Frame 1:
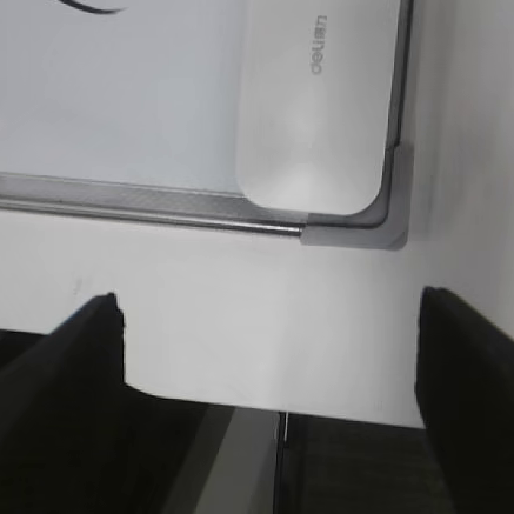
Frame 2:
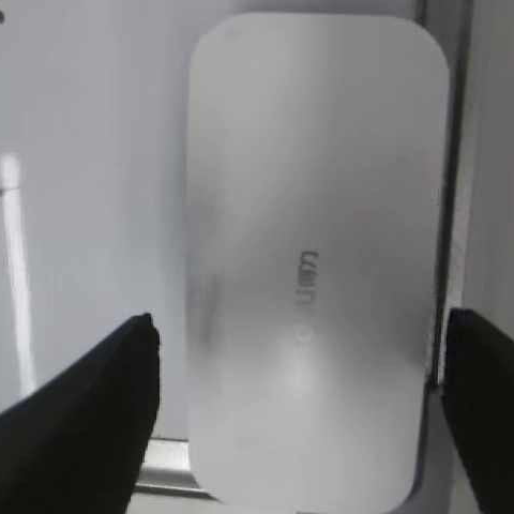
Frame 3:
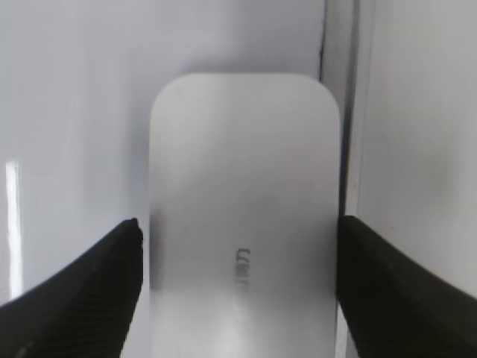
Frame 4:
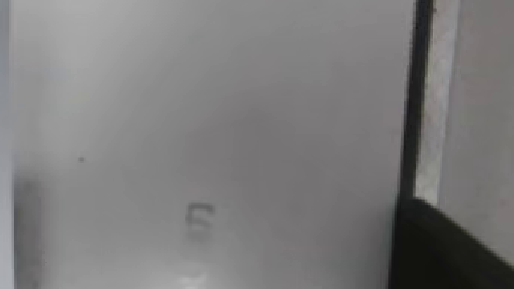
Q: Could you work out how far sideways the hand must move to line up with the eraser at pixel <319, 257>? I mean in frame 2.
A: Right: 0.5cm
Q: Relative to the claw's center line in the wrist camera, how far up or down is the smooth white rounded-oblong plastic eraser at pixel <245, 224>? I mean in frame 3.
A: Up: 0.9cm
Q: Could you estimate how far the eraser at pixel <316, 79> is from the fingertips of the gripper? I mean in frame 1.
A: Roughly 14.0cm
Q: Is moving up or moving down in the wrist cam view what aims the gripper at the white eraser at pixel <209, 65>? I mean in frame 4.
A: Up
